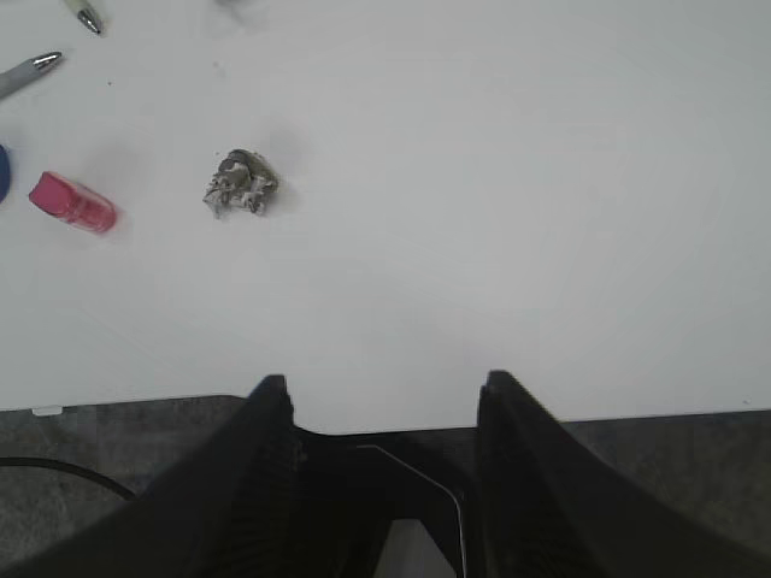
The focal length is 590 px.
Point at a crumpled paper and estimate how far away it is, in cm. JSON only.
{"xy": [242, 181], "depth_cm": 31.0}
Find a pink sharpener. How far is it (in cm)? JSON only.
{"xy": [76, 202], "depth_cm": 31.4}
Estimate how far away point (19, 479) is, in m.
1.194
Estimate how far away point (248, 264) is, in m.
0.328
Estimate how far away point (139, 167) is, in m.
0.347
